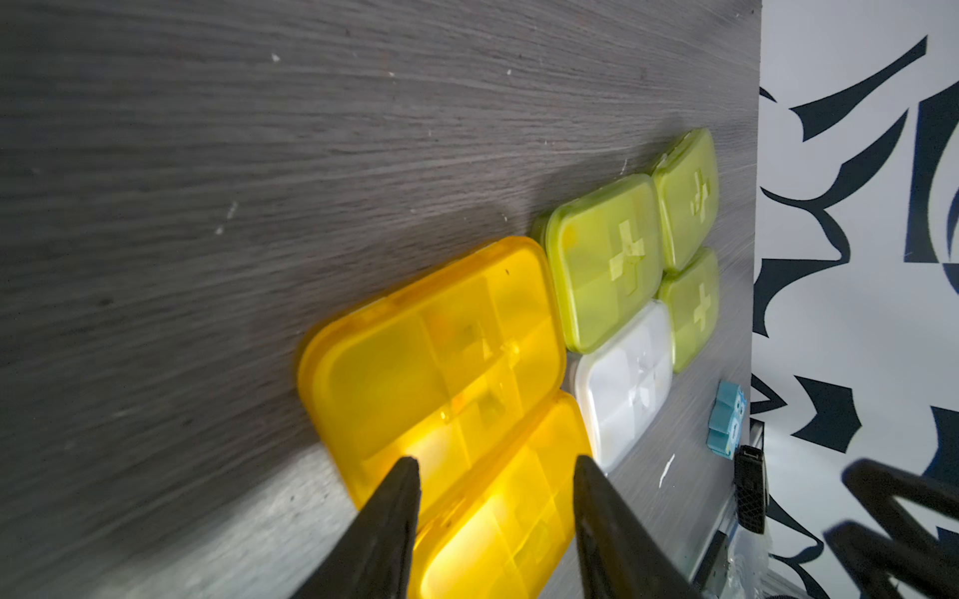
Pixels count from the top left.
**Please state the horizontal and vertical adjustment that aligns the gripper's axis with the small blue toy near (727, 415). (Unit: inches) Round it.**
10 inches right, 7 inches down.

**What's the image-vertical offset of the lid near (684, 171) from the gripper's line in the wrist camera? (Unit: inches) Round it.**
2 inches up.

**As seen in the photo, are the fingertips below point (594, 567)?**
No.

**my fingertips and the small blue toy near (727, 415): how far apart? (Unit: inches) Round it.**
Around 15 inches.

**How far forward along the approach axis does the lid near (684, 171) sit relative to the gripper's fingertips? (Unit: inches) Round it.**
Around 6 inches.

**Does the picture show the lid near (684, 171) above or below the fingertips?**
Above.

